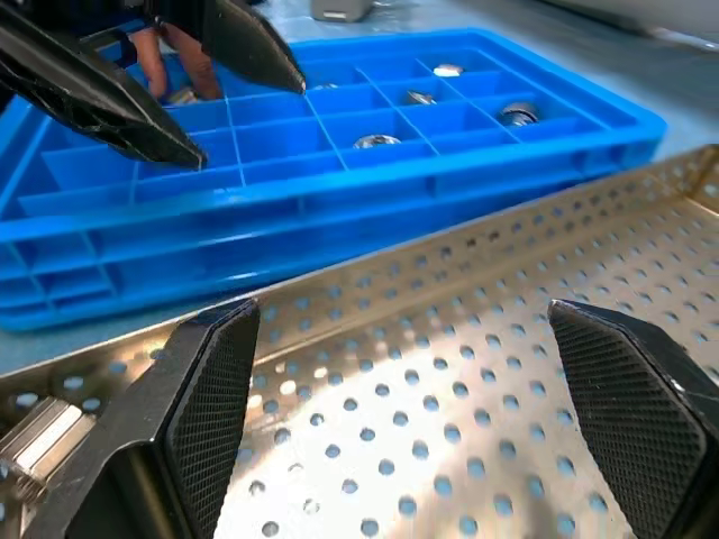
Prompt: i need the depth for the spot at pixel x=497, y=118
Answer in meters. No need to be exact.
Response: 0.31m

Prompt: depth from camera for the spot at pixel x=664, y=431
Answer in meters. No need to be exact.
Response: 0.06m

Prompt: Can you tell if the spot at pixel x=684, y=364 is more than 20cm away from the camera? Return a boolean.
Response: false

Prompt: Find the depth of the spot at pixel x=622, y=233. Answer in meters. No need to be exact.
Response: 0.26m

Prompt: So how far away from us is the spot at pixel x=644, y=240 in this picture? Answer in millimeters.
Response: 251mm

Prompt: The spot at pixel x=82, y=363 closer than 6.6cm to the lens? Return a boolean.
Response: false

